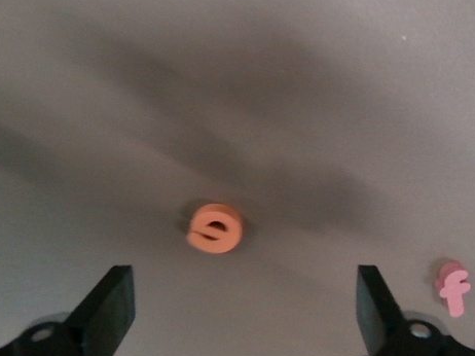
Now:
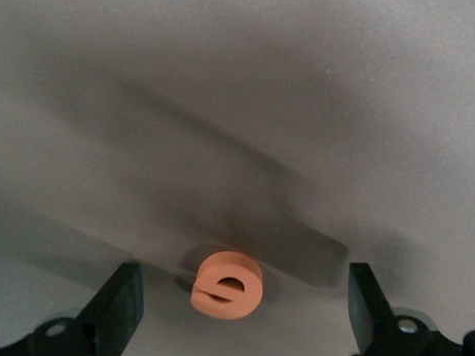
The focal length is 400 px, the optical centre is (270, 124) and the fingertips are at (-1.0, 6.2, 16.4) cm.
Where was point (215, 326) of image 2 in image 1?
[206, 256]
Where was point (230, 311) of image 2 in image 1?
[217, 246]
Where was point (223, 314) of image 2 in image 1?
[212, 248]
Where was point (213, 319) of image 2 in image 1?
[203, 252]
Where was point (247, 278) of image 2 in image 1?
[230, 223]
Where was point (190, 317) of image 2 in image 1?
[185, 249]
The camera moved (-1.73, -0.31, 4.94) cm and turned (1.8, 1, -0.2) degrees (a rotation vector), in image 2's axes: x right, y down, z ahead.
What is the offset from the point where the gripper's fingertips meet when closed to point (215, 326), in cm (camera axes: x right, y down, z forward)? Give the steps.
In image 1: (206, 256)
Lens distortion: small
Without the rotation = (206, 256) rotated by (-1.8, -1, 0.2) degrees = (198, 270)
Parallax in y = 270 - 326 = -56 px
Pixels from centre = 270 - 124 = 146 px
Depth = (focal length · move down - pixels from centre · move ahead) / parallax = (400 · (-0.31) - 146 · 4.94) / (-56) = (-124 - 721.24) / (-56) = -845.24 / (-56) = 15.1 cm
Right of the camera = (x - centre x) · depth / focal length = (215 - 270) · 15.1 / 400 = -2.1 cm
Down from the camera = (y - centre y) · depth / focal length = (326 - 124) · 15.1 / 400 = 7.6 cm
Offset = (right, down, depth) - fingertips = (-2.1, 7.6, 15.1) - (-1.0, 6.2, 16.4) = (-1.1, 1.4, -1.3) cm
Would closing now pinch that exact spot? maybe
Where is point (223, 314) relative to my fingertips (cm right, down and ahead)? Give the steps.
In image 1: (212, 248)
Lens distortion: small
Without the rotation = (212, 248) rotated by (-1.8, -1, 0.2) degrees = (204, 262)
Parallax in y = 262 - 314 = -52 px
Pixels from centre = 262 - 124 = 138 px
Depth = (focal length · move down - pixels from centre · move ahead) / parallax = (400 · (-0.31) - 138 · 4.94) / (-52) = (-124 - 681.72) / (-52) = -805.72 / (-52) = 15.5 cm
Right of the camera = (x - centre x) · depth / focal length = (223 - 270) · 15.5 / 400 = -1.8 cm
Down from the camera = (y - centre y) · depth / focal length = (314 - 124) · 15.5 / 400 = 7.4 cm
Offset = (right, down, depth) - fingertips = (-1.8, 7.4, 15.5) - (-1.0, 6.2, 16.4) = (-0.8, 1.2, -0.9) cm
Would closing now pinch that exact spot? maybe
